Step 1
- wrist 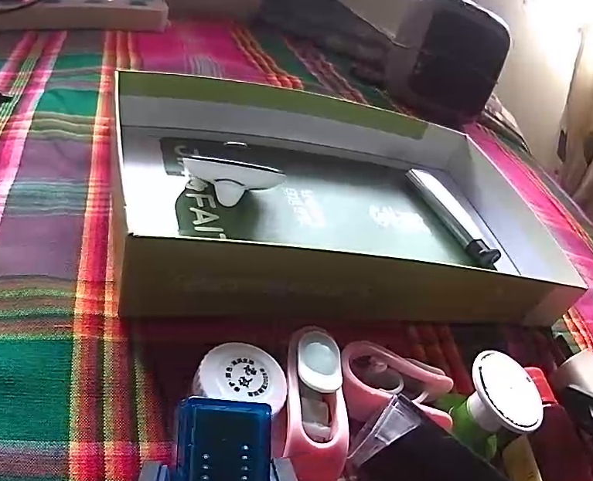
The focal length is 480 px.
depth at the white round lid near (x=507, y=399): 0.15 m
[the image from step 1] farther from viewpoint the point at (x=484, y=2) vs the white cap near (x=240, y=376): the point at (x=484, y=2)
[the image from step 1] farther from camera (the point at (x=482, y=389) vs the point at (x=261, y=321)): the point at (x=261, y=321)
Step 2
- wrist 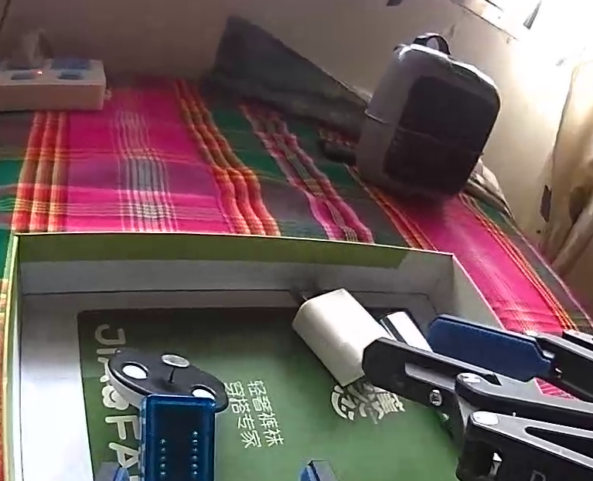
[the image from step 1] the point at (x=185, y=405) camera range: 0.10 m
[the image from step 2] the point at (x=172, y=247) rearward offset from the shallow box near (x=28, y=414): 0.06 m
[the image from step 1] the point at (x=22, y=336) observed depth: 0.13 m
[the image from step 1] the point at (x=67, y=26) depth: 0.39 m
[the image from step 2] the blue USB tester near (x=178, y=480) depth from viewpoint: 0.13 m
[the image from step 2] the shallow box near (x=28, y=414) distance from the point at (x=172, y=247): 0.10 m
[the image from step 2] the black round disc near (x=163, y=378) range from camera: 0.16 m
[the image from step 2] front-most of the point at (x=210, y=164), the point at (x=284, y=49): the point at (x=210, y=164)
